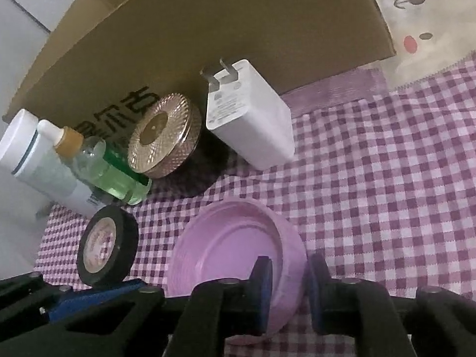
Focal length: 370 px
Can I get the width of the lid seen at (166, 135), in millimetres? 49 mm.
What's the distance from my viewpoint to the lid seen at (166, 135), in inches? 7.7 in.
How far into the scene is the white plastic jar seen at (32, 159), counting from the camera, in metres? 0.212 m.
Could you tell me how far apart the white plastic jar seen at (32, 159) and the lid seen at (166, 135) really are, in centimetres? 11.5 cm.
